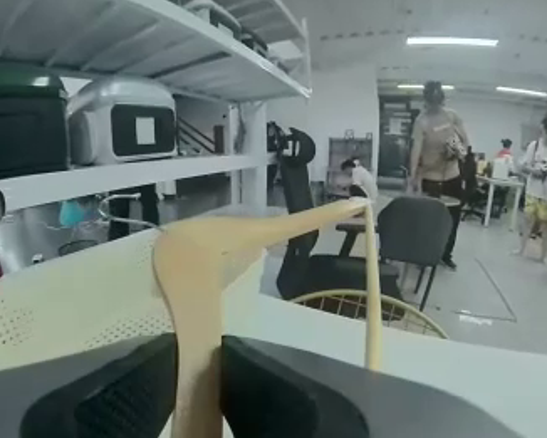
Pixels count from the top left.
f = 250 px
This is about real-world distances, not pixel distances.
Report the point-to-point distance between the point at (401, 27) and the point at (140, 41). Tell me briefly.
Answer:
roughly 3950 millimeters
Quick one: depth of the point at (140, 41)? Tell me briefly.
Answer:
It's about 634 millimeters away.
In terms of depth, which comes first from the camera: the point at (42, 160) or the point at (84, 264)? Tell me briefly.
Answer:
The point at (84, 264), I think.
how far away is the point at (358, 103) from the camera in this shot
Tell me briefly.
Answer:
Its depth is about 4607 millimeters.
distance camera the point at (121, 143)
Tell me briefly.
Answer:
Close to 579 millimeters.
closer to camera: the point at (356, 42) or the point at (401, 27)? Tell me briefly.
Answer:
The point at (401, 27) is closest.
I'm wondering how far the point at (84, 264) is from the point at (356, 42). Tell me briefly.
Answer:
Around 4607 millimeters.
